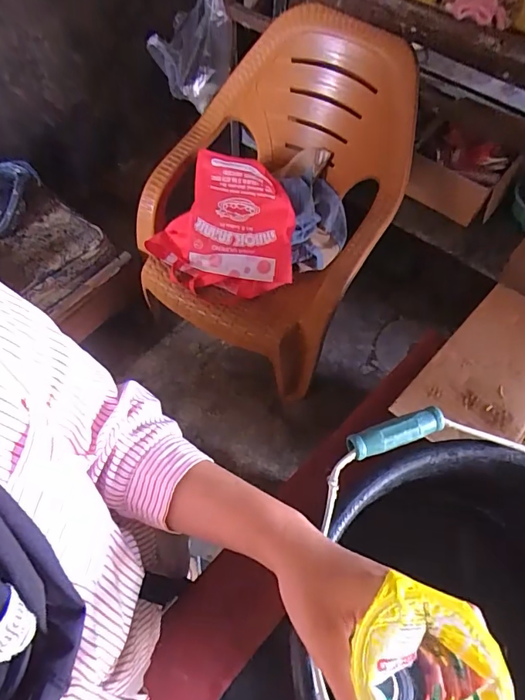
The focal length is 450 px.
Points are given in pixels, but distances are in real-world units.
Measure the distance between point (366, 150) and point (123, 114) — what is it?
0.84 meters

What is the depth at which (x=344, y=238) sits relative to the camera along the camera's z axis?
123.7 cm

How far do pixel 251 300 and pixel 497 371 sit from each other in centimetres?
70.9

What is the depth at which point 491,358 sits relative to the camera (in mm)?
516

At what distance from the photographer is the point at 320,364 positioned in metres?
1.46

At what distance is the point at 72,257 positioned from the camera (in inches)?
44.12

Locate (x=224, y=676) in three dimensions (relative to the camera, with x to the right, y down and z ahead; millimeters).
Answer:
(-40, 342, 474)

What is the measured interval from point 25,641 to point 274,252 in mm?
966

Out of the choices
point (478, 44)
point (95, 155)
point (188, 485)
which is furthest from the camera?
point (95, 155)

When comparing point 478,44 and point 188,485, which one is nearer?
point 188,485

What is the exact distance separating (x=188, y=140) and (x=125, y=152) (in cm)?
35.4

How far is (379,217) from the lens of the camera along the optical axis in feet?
3.77

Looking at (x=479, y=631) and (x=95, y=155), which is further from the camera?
(x=95, y=155)

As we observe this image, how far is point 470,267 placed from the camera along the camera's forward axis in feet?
4.46

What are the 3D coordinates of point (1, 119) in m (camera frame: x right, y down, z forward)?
(-0.739, -0.652, 1.277)

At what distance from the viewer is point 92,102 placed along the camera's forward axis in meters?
1.44

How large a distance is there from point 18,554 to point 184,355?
4.012 feet

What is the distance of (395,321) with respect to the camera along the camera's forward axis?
1410 millimetres

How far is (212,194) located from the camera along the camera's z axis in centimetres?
106.1

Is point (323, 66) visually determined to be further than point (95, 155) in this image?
No

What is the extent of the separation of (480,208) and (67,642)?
1.42 metres

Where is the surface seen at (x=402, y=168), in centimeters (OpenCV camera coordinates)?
(34.5, -44.6, 111.3)

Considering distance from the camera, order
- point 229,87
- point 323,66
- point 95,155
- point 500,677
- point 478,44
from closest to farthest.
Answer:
point 500,677, point 478,44, point 323,66, point 229,87, point 95,155
